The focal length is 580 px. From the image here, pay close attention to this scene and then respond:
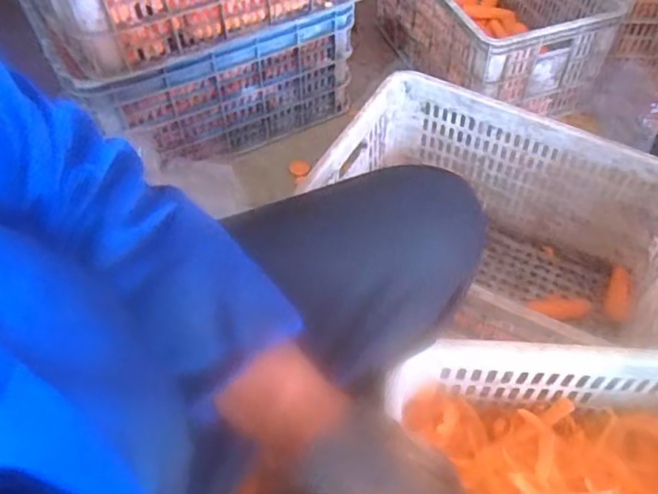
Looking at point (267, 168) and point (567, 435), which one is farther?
point (267, 168)

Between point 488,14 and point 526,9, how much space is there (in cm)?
11.2

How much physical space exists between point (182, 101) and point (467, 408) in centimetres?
73.1

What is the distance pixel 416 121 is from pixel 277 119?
1.129 ft

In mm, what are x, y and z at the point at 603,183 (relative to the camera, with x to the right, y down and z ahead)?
(454, -105, 893)

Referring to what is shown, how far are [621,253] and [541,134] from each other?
290 mm

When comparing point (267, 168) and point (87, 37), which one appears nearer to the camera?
point (87, 37)

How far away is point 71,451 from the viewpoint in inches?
9.49

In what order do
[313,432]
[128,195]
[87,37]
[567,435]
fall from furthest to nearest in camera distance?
1. [87,37]
2. [567,435]
3. [128,195]
4. [313,432]

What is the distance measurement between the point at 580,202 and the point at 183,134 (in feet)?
2.415

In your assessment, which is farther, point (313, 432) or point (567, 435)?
point (567, 435)

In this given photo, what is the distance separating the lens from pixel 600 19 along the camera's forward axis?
107.7cm

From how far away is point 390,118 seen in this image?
0.992 metres

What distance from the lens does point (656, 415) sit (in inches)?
26.06

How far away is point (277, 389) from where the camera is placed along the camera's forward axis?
0.364m

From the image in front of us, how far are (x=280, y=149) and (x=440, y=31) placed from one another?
0.427 meters

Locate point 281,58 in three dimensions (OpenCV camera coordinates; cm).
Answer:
(-8.3, -35.7, 110.9)

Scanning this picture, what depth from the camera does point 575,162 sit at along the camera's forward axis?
892 mm

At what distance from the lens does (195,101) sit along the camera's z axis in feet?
3.587

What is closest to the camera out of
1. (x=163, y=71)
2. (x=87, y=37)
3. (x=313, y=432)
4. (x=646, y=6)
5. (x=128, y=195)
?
(x=313, y=432)

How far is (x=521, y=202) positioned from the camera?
103.0 centimetres

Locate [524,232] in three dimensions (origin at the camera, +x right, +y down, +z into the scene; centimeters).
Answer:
(38.0, -2.8, 107.5)

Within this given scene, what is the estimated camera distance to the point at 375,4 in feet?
4.763
